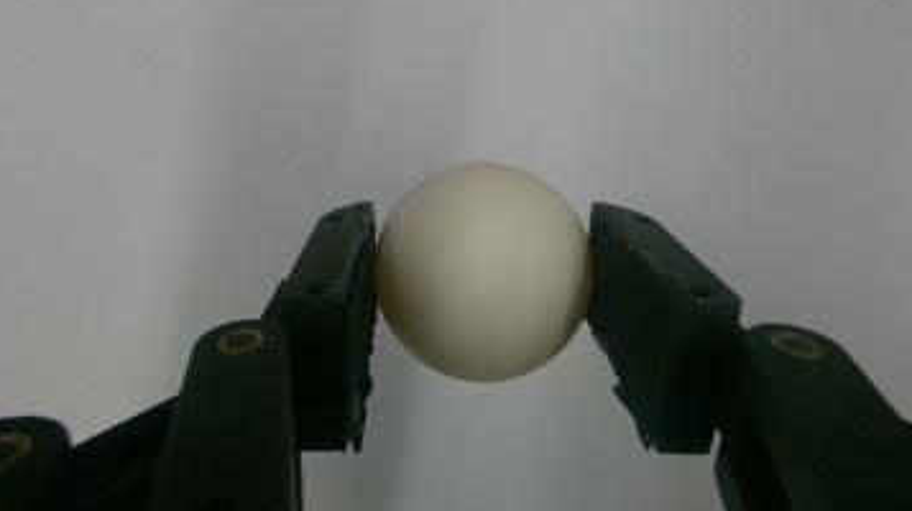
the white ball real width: 33 mm
